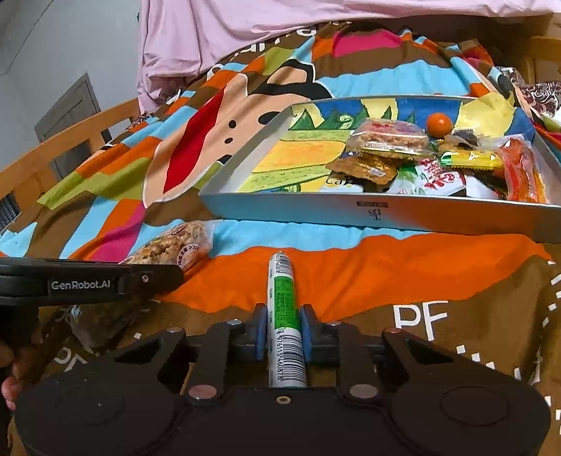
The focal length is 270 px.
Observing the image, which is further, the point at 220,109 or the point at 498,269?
the point at 220,109

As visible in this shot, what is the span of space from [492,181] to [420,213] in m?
0.08

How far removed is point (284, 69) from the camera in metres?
0.47

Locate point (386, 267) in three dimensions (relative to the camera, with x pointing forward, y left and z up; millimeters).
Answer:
(173, -71, -26)

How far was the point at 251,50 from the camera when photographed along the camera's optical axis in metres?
0.56

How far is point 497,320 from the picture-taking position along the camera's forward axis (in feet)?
0.33

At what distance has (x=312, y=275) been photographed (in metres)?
0.19

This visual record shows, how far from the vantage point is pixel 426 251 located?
0.17 metres

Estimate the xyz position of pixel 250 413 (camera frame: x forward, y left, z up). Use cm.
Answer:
(4.7, 0.6, -3.8)

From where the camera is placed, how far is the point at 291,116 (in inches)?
16.98

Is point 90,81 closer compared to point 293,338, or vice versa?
point 293,338

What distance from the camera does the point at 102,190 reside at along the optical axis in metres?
0.34

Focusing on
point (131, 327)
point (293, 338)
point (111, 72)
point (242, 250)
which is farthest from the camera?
point (111, 72)

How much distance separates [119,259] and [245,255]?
0.490ft

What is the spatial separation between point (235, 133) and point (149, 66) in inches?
22.51

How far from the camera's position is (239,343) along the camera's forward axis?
0.301 ft

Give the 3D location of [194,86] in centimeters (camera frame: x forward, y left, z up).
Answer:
(59.2, 21.1, 35.2)

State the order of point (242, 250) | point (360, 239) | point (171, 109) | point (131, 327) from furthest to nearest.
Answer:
point (171, 109) → point (242, 250) → point (360, 239) → point (131, 327)

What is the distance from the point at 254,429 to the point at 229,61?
687 millimetres

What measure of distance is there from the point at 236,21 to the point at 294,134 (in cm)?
51.1

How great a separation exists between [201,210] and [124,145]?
0.27m

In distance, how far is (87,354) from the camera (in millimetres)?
141

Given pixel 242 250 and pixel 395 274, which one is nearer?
pixel 395 274
